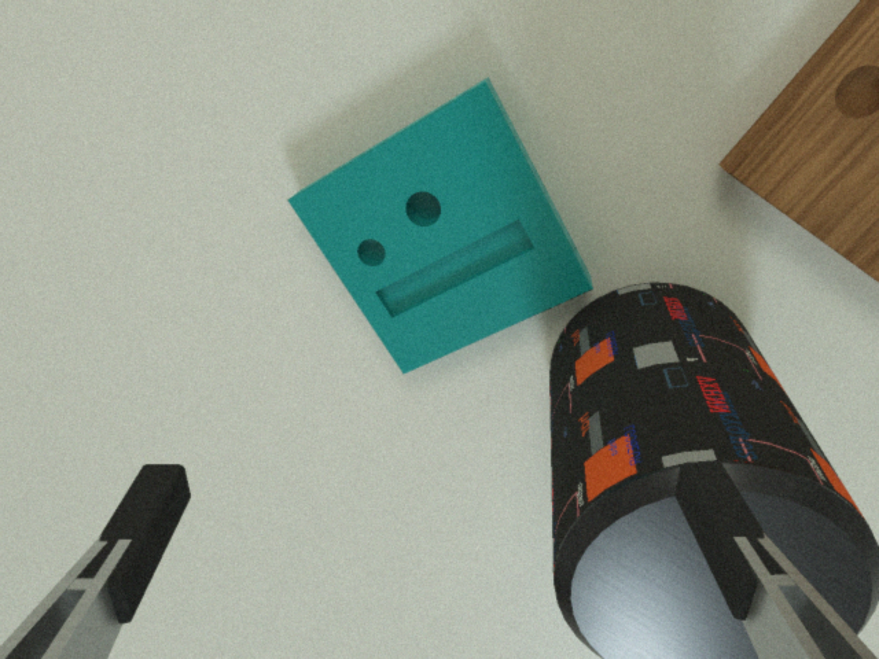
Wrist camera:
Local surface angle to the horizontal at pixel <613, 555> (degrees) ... 0
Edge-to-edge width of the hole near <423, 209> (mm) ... 12
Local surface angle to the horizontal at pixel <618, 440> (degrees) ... 90
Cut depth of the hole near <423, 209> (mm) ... 9
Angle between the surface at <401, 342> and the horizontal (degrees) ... 0
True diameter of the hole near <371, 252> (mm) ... 10
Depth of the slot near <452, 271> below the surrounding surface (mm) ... 3
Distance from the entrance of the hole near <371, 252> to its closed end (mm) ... 6
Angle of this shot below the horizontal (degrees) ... 62
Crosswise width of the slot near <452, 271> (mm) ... 12
